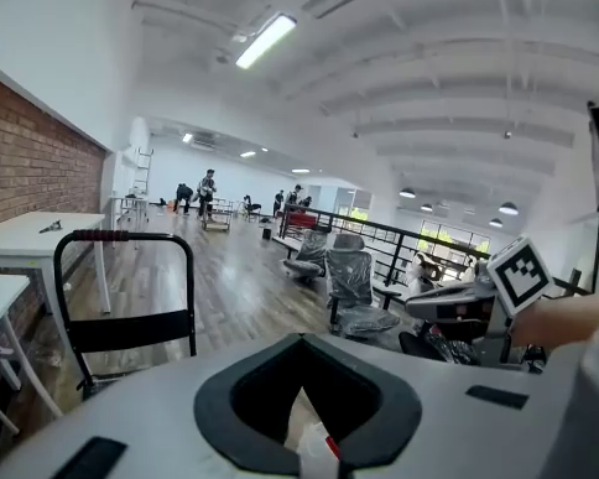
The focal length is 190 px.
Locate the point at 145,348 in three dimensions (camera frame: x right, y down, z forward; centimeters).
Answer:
(-97.0, 68.1, 86.6)

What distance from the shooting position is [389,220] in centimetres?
521.0

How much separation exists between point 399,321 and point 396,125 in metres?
4.658

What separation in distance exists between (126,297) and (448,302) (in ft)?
6.774

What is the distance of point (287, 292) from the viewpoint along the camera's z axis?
2.149m

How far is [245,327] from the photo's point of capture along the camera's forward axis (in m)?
1.377

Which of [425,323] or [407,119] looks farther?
[407,119]

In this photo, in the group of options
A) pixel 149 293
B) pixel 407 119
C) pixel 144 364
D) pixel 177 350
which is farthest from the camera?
pixel 407 119

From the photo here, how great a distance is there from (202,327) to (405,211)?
570.5 cm

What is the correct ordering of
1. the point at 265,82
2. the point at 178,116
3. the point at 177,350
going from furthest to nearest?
the point at 265,82 > the point at 178,116 > the point at 177,350

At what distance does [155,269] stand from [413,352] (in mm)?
2693

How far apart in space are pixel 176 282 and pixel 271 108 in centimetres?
379.8

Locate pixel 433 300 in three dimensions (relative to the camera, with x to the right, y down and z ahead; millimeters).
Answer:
(184, 82, 217)

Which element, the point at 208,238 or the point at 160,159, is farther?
the point at 160,159

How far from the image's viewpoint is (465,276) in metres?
1.405

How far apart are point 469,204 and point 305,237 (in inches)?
196.53

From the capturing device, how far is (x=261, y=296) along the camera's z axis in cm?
192.4

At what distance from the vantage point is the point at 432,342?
1.266 meters

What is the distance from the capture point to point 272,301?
1878 millimetres

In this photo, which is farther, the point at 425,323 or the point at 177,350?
the point at 425,323

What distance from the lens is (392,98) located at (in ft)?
9.636

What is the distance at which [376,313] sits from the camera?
4.798 feet

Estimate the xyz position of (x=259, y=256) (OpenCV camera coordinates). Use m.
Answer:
(-0.709, 0.305, 3.234)
